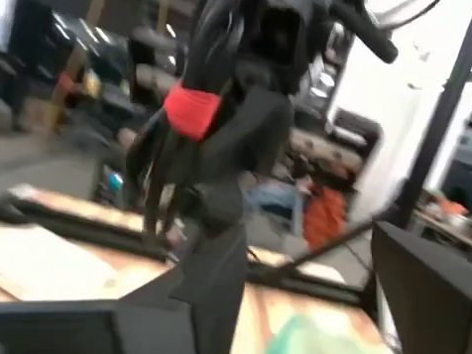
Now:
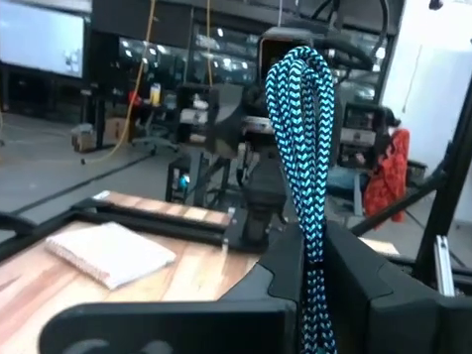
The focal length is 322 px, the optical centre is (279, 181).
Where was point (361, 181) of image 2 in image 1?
[302, 201]
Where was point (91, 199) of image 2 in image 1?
[12, 196]
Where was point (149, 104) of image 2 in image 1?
[82, 90]
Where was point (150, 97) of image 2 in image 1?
[84, 82]
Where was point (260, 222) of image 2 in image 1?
[212, 240]
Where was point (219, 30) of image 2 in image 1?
[172, 30]
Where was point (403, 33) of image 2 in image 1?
[350, 66]
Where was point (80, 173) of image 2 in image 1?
out of view
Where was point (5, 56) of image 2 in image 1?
out of view
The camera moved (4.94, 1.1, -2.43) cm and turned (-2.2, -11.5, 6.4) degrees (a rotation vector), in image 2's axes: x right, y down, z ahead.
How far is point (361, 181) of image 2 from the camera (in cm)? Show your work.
In image 1: (302, 201)
Lens distortion: small
With the camera's turn undone = (302, 201) rotated by (2.2, 11.5, -6.4) degrees = (370, 183)
Parallax in x = 370 - 361 = 9 px, too small to triangulate
Depth by eye ~ 236.9 cm
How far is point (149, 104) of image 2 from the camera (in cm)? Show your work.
In image 1: (82, 90)
Lens distortion: small
With the camera's turn undone = (82, 90) rotated by (2.2, 11.5, -6.4) degrees = (152, 103)
Parallax in x = 152 - 149 = 3 px, too small to triangulate
Depth by eye ~ 429.7 cm
